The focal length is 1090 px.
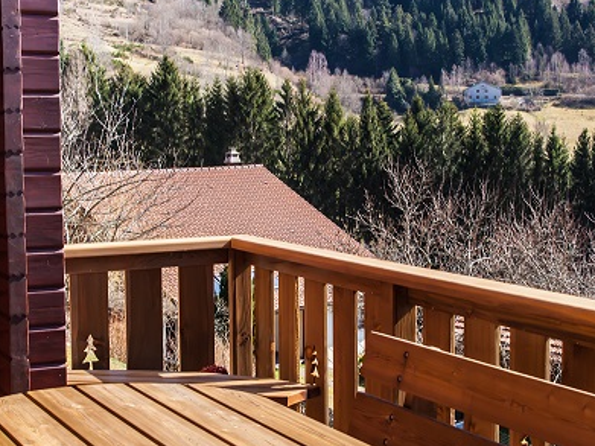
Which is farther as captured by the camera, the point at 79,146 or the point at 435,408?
the point at 79,146

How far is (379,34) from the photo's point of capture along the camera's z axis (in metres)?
37.2

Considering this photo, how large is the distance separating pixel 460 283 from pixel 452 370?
469mm

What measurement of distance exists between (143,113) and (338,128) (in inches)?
201

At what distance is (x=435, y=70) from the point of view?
3693cm

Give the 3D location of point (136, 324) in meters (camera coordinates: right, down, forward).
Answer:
(-0.63, 0.40, 4.26)

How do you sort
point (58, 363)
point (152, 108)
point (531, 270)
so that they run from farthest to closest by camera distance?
point (152, 108)
point (531, 270)
point (58, 363)

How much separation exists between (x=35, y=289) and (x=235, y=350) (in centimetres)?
82

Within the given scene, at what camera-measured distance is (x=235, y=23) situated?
38944 millimetres

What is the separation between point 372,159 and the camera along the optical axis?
27751 mm

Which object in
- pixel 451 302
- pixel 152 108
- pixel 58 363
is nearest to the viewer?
pixel 451 302

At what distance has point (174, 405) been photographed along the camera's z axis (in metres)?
2.49

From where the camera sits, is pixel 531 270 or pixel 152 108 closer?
pixel 531 270

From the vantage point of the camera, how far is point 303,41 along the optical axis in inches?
1508

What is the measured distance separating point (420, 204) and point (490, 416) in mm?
24295

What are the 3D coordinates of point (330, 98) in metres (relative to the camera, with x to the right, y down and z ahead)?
(0.92, -3.41, 29.79)

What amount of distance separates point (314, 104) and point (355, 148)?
2573 millimetres

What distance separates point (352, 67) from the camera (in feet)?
121

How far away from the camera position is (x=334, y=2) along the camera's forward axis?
3831cm

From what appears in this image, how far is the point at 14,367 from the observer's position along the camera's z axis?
12.7 feet

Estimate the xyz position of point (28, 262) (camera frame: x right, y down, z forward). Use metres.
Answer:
(-0.96, 0.14, 3.91)

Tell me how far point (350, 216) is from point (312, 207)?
108 cm

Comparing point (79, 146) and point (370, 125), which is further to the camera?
point (370, 125)
